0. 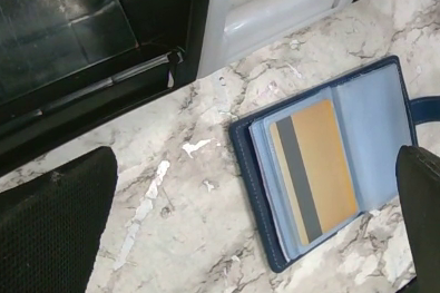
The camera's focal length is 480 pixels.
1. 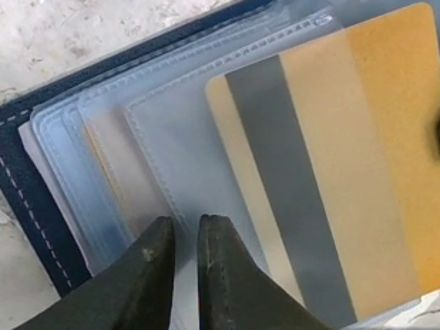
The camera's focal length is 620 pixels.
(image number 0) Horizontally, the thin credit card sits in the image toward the right.
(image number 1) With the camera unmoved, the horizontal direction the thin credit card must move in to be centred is left.
